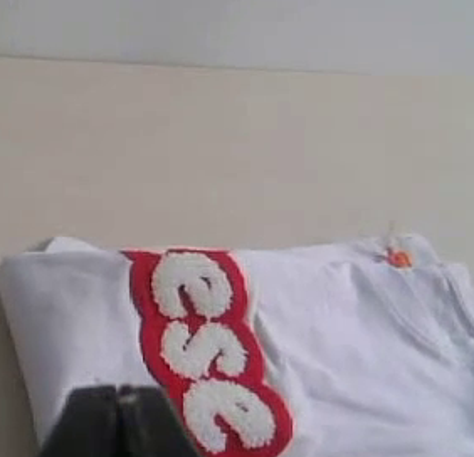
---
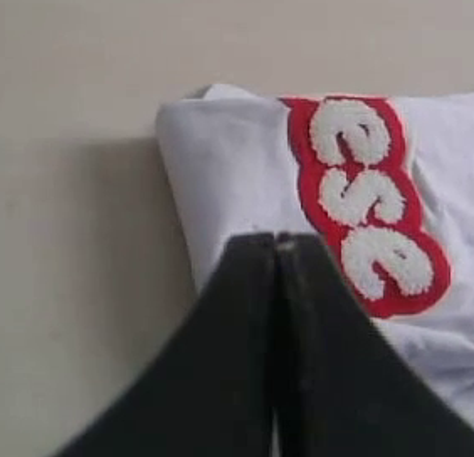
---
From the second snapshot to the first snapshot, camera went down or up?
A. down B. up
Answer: B
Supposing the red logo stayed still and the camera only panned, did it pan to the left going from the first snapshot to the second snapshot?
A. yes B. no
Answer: A
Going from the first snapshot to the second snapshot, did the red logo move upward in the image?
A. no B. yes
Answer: B
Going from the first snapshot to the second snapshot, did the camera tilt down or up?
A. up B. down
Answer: B
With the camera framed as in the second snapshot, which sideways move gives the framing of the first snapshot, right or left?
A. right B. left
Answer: A
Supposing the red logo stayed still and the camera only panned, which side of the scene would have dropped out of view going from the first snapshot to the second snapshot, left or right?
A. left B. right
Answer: B
